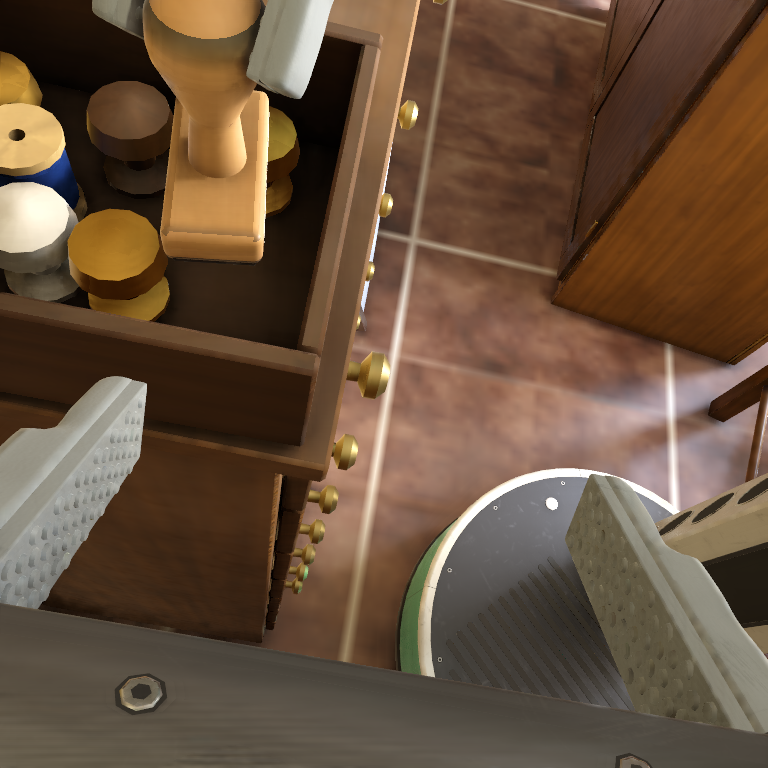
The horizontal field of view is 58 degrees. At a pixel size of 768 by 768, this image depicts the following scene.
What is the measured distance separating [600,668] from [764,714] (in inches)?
42.61

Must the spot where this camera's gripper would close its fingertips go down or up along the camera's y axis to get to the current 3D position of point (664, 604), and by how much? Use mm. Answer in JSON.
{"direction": "down", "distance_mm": 20}

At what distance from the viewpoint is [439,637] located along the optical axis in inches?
41.27

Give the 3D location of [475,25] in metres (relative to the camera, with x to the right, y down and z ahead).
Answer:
(0.274, -1.075, 2.056)

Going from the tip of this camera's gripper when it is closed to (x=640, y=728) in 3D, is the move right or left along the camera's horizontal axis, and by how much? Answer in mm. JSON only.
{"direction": "right", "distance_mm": 33}

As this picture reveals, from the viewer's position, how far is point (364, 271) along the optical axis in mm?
318

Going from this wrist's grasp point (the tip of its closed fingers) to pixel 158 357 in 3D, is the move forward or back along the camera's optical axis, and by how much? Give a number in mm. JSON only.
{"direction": "forward", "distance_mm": 54}

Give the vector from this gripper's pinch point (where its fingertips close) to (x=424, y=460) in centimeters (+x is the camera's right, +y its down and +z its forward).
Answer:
(9.0, 14.3, 128.9)

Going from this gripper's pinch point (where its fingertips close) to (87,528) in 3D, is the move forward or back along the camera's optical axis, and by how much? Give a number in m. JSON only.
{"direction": "back", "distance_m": 0.034}

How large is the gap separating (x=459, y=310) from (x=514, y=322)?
13.6 cm

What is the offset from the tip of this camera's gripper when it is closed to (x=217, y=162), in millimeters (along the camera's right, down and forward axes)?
(-46, -86, 42)

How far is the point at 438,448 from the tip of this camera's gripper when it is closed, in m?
1.317

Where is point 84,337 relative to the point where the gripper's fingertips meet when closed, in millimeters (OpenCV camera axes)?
(-88, -34, 48)

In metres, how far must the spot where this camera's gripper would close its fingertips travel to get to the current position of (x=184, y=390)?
0.101

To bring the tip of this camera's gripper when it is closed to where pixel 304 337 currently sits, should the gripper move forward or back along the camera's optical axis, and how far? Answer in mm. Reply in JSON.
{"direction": "forward", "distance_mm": 55}

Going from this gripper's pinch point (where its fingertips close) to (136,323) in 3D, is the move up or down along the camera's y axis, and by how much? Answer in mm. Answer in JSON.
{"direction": "up", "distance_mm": 38}

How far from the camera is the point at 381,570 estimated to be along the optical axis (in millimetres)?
1343

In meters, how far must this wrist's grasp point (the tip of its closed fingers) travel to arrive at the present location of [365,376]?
0.230

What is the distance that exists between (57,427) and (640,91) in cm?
157.5

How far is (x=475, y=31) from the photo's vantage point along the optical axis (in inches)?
80.51
